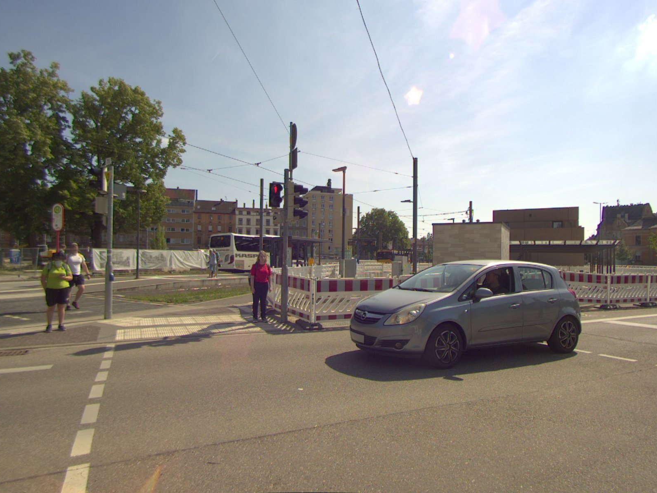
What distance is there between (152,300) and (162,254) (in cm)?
2223

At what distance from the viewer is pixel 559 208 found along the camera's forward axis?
159ft

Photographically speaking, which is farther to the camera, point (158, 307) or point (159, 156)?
point (159, 156)

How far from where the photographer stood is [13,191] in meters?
39.5

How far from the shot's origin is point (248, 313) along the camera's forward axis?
33.2 ft

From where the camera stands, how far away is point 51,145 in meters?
37.8

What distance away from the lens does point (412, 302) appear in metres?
5.68

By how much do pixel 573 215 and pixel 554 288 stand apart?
4833 centimetres

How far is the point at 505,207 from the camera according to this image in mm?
51346

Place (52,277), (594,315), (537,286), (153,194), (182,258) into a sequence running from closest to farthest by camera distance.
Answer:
1. (537,286)
2. (52,277)
3. (594,315)
4. (182,258)
5. (153,194)

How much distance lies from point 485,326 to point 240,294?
9563 millimetres

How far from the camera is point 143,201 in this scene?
43220 millimetres

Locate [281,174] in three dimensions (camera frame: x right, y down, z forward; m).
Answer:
(-1.14, -1.64, 9.60)

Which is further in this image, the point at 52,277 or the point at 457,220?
the point at 457,220

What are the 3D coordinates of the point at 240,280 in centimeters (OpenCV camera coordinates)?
(-525, 195, 2379)

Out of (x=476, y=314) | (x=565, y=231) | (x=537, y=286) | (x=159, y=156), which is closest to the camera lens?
(x=476, y=314)

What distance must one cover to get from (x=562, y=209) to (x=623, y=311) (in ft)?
138

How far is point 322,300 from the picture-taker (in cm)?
1362

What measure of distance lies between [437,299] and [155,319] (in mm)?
6183

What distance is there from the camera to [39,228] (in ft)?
150

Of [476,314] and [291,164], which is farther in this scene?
[291,164]

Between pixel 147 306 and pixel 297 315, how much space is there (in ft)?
16.1

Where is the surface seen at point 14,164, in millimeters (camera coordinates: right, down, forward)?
(-28292, -7153, 35477)
